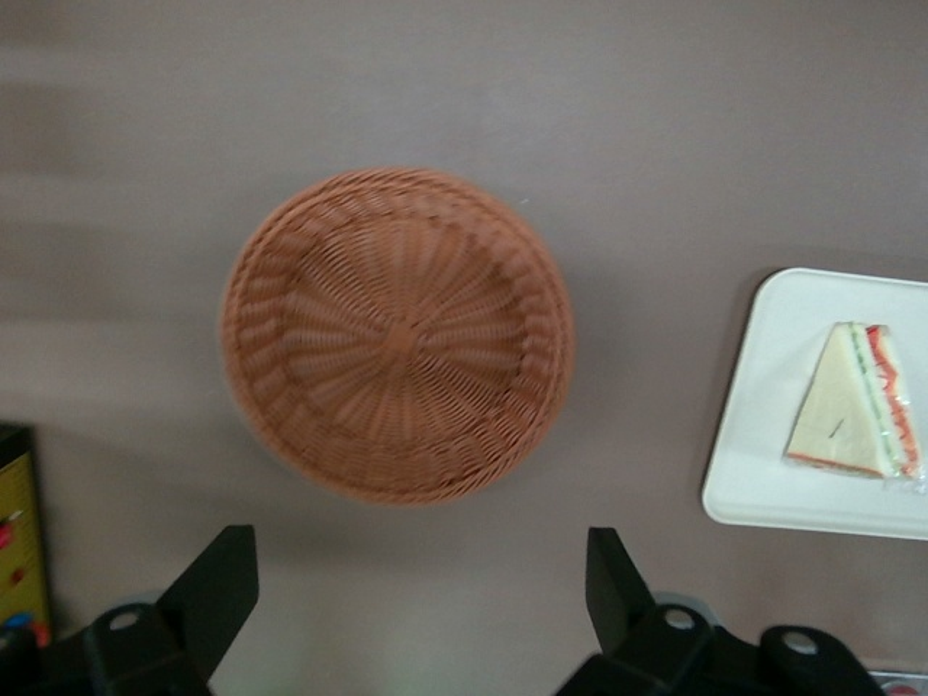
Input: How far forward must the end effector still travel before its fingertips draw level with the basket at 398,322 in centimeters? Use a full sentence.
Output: The approach depth from the fingertips to the basket at 398,322 is about 35.4 centimetres.
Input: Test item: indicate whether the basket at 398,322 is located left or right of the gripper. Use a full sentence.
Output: With the gripper as reference, the basket at 398,322 sits to the left.
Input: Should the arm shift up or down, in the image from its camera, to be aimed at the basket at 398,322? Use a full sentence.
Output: To point straight at the basket at 398,322, the robot's hand shifts in its camera picture up.
